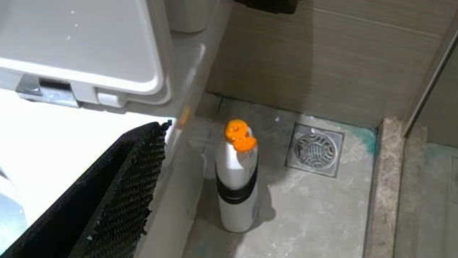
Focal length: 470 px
**Question:** Width of the floor drain greater than 210 mm?
[1] Yes [2] No
**Answer:** 2

